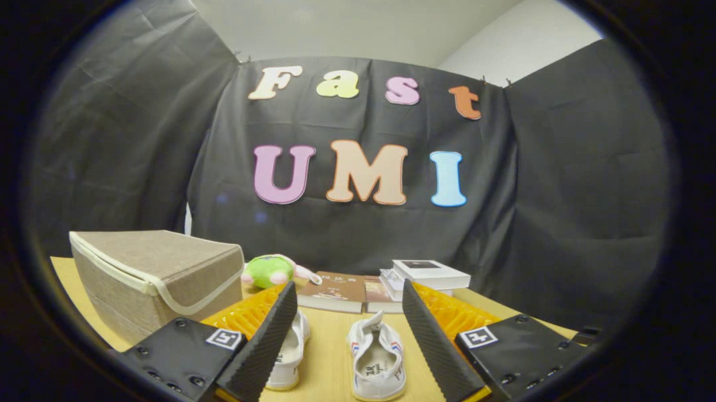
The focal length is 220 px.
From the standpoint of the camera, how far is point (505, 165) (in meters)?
1.006

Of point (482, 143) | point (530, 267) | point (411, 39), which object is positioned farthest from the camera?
point (411, 39)

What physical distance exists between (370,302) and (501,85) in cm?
156.8

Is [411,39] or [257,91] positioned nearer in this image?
[257,91]

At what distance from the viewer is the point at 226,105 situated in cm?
99.6

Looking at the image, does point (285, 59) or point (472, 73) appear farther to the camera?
point (472, 73)

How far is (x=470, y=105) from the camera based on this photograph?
3.474 feet

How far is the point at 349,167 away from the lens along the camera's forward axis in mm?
1007

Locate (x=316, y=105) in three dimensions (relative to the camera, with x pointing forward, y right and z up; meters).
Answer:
(1.038, -0.217, 0.578)

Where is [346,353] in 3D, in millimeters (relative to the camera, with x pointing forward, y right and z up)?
(297, -19, -311)

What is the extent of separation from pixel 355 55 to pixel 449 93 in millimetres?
823

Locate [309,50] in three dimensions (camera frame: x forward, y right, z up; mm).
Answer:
(1228, -360, 1287)

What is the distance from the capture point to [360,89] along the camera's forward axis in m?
1.059

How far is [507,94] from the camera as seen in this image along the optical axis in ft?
3.345

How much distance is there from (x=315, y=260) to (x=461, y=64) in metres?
1.941

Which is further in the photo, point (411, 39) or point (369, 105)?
point (411, 39)

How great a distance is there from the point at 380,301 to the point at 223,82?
5.174 ft

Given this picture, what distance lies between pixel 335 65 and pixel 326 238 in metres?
1.138

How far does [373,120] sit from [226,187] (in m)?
0.832

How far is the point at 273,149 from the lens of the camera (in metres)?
0.997

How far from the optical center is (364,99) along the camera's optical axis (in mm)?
1050

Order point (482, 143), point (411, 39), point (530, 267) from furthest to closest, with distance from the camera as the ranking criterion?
point (411, 39)
point (482, 143)
point (530, 267)

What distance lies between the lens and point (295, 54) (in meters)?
1.243
